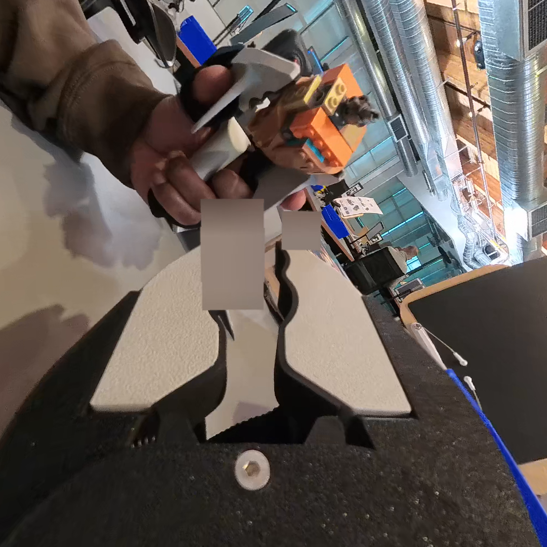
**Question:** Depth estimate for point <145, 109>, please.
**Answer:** 23.5 cm.

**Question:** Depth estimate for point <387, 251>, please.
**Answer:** 388.8 cm.

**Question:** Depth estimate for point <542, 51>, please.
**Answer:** 250.3 cm.

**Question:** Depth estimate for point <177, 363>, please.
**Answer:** 7.1 cm.

